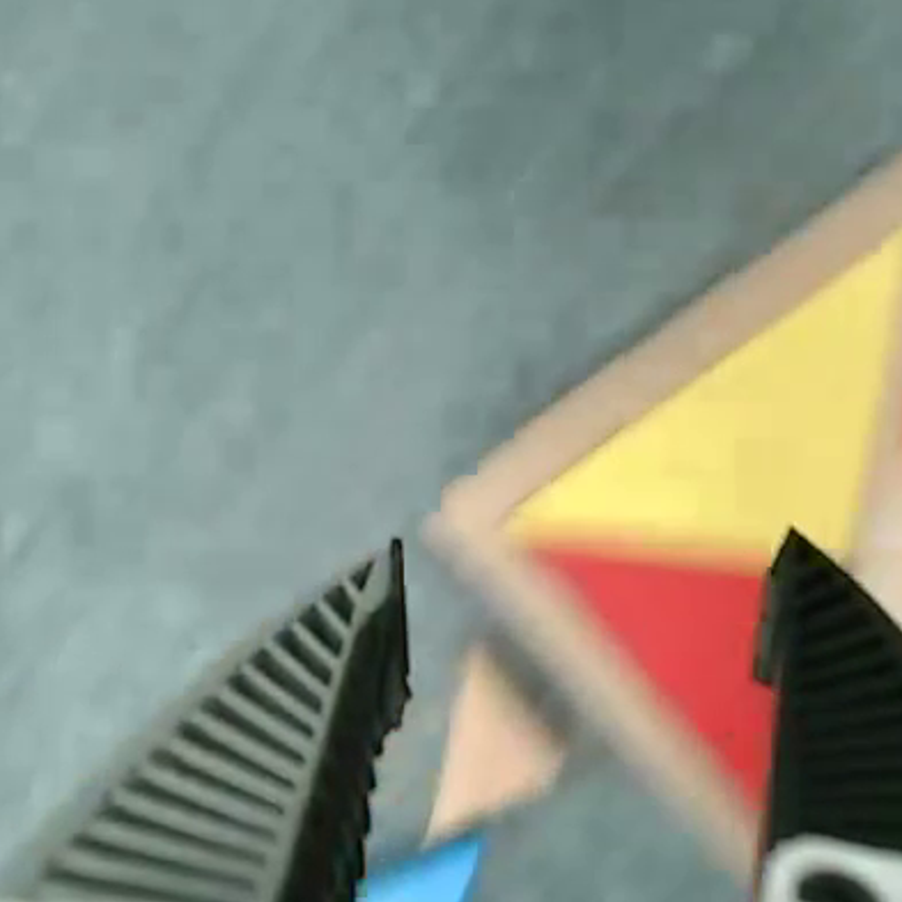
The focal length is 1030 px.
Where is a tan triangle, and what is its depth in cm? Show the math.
Location: (501, 758)
Edges: (447, 742), (560, 766)
Size in the image = √((560 - 447)² + (766 - 742)²) = 116 px
Real size ≈ 2.6 cm
Distance = focal length · real size / size in the image = 1030 · 2.6 / 116 = 23.1 cm
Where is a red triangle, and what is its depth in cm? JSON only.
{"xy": [685, 620], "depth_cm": 21.3}
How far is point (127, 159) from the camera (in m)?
0.198
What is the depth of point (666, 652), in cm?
21.5
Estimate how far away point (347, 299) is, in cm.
20.5
